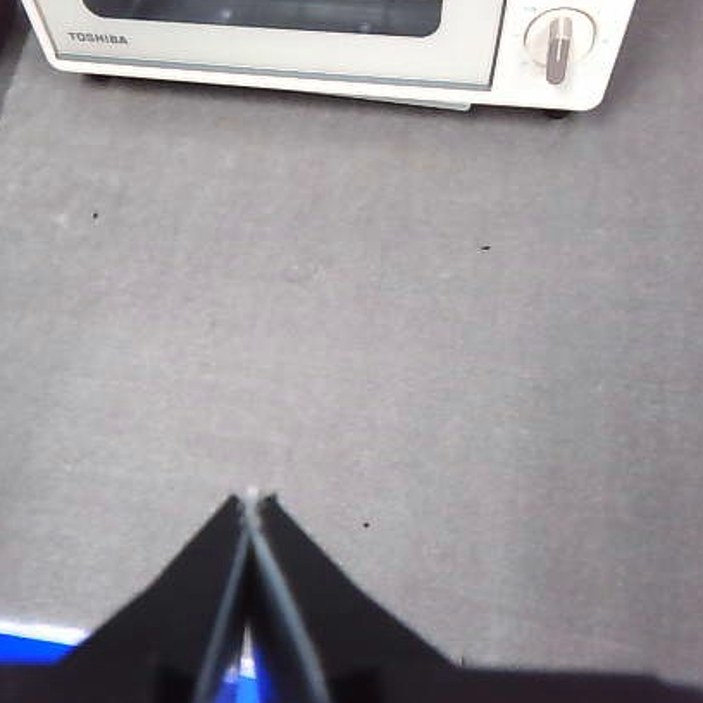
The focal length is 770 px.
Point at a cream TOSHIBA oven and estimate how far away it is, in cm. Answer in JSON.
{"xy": [455, 30], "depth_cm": 44.5}
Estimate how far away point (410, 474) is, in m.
0.40
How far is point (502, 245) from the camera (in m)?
0.46
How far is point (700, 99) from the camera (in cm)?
50.1
